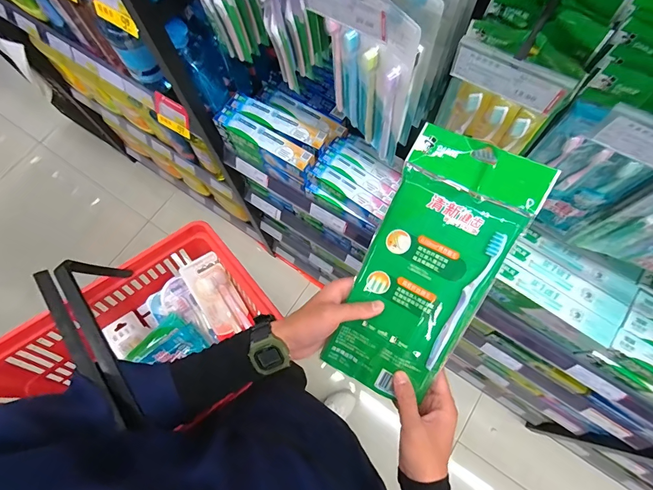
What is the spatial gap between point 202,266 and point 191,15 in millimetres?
495

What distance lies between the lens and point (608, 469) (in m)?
1.132

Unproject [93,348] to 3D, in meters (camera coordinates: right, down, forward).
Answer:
(-0.279, 0.124, 0.431)

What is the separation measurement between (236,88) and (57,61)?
0.895 m

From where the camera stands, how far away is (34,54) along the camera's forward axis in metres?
1.194

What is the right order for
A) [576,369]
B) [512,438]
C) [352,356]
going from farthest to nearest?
1. [512,438]
2. [576,369]
3. [352,356]

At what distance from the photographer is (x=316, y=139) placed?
0.734 m

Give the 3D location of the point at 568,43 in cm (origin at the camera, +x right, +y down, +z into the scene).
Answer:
(27.0, -22.4, 40.1)

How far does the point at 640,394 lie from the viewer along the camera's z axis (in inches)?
25.00

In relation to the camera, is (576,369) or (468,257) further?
(576,369)

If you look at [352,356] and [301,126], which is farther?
[301,126]

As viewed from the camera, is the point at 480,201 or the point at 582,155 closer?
the point at 480,201

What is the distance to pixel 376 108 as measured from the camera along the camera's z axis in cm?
52.2

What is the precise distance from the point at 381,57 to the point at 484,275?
28.7cm

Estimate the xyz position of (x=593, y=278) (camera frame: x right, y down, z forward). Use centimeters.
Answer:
(46.0, 5.7, 62.2)

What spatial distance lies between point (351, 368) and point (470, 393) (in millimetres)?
1136

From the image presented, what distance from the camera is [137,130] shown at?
4.188ft

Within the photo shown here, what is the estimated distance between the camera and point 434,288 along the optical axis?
0.377m

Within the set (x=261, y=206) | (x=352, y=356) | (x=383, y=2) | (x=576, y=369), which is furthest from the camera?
(x=261, y=206)

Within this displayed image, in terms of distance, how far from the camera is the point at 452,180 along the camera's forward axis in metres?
0.366

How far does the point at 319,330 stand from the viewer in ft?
1.267

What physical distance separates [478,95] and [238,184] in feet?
2.414

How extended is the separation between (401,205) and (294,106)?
21.83 inches
